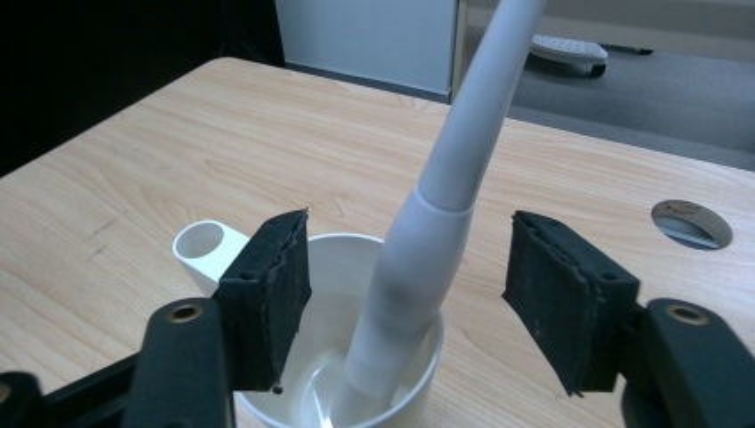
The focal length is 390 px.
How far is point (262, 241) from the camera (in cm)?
8.5
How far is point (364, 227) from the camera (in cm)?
28.8
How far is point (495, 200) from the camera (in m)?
0.301
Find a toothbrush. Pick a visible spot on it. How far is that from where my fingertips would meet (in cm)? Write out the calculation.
Where the fingertips would meet: pixel (407, 243), depth ≈ 11.2 cm
Toothbrush: pixel (426, 239), depth ≈ 9.7 cm
Ahead = object depth - fingertip depth = 9.7 - 11.2 = -1.5 cm
Right of the fingertips ≈ 0.4 cm
Down from the fingertips ≈ -0.2 cm
Distance = sqrt(ahead^2 + right^2 + down^2) = sqrt((-1.5)^2 + 0.4^2 + (-0.2)^2) = 1.6 cm
